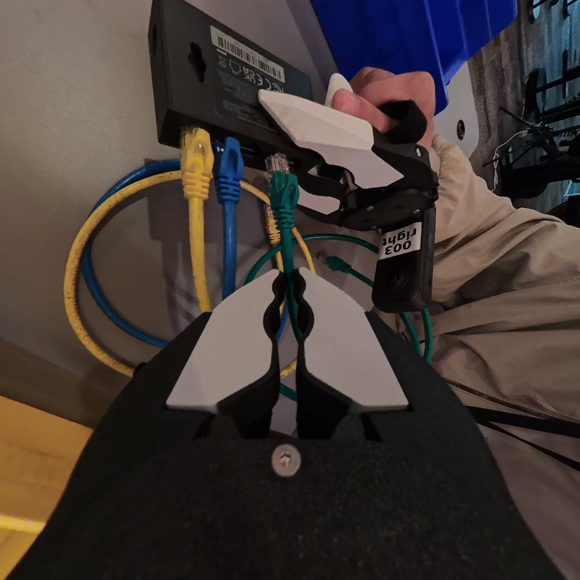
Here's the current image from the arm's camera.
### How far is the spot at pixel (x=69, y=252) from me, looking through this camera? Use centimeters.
15.7 cm.

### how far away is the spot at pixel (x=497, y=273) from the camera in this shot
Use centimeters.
Somewhere near 40.1 cm.

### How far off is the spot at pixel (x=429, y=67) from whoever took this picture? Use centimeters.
Somewhere near 22.1 cm.

